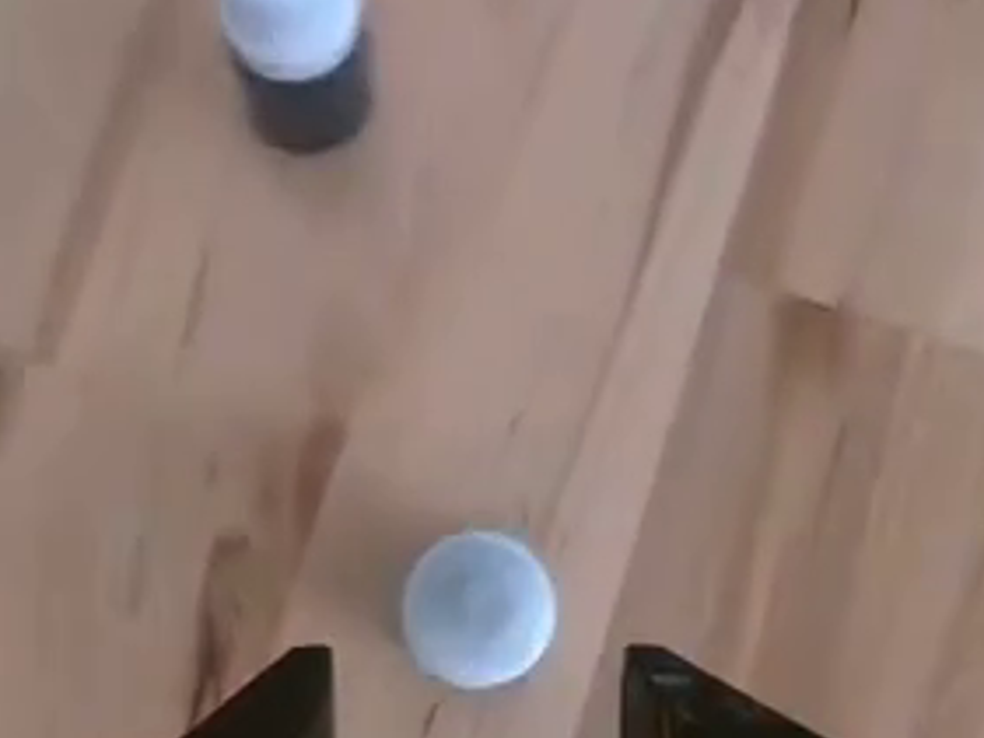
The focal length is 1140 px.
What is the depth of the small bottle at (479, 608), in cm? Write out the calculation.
Physical span ~ 1.9 cm
Edge pixels: (479, 529), (479, 690)
Apparent span = 690 - 529 = 161 px
Distance = focal length * physical span / apparent span = 1140 * 1.9 / 161 = 13.5 cm
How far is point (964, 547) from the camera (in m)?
0.160
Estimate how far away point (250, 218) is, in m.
0.169
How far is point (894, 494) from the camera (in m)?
0.162
